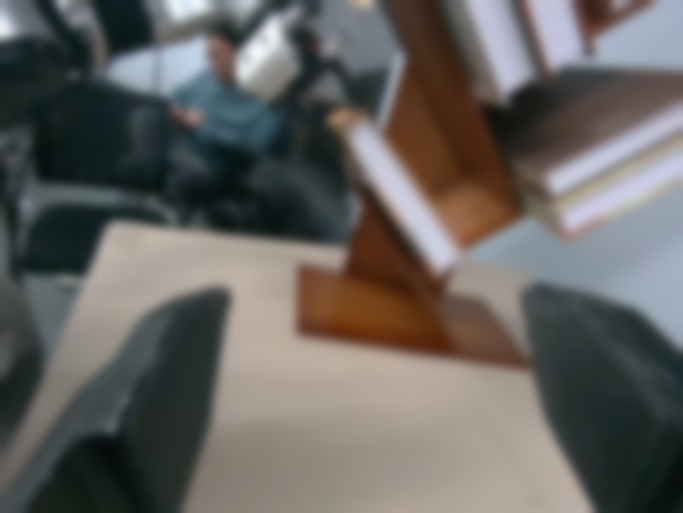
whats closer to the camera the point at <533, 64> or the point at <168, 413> the point at <168, 413>
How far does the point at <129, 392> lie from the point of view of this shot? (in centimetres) 6.1 cm
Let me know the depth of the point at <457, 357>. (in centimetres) 48.3 cm
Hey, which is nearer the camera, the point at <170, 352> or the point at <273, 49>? the point at <170, 352>
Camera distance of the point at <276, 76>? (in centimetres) 31.4 cm
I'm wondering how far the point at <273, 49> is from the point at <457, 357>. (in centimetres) 36.9 cm
